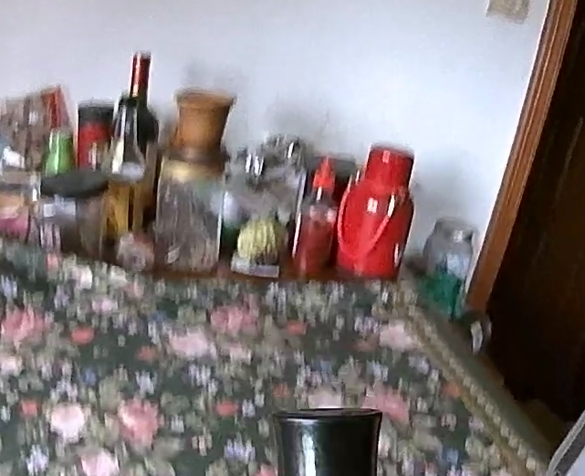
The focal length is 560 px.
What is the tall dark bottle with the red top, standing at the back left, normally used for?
Holding wine
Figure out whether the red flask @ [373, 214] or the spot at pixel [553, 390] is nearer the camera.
the red flask @ [373, 214]
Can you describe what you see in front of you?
I see a table covered with a dark floral cloth, with jars, bottles, a brown pot and a bright red container with a handle crowded along its far side against a pale wall.
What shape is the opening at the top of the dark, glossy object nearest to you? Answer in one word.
Round
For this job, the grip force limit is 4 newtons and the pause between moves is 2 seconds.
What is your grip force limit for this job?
My grip force limit is 4 newtons.
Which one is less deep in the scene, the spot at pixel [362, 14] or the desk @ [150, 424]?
the desk @ [150, 424]
